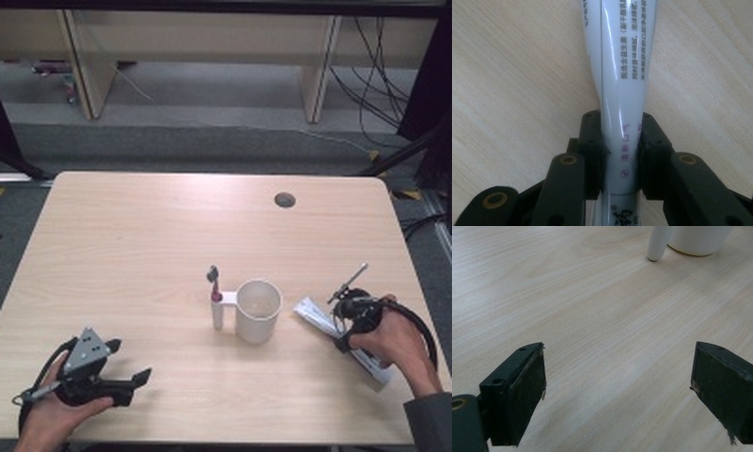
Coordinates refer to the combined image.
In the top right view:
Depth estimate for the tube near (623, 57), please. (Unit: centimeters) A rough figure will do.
around 7 centimeters
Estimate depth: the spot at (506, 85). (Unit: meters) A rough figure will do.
around 0.11 meters
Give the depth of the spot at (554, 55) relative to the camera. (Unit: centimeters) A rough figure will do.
around 11 centimeters
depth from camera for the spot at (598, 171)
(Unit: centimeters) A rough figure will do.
around 8 centimeters
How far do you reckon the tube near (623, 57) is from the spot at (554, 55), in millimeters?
around 50 millimeters
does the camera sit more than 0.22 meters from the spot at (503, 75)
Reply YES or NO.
NO
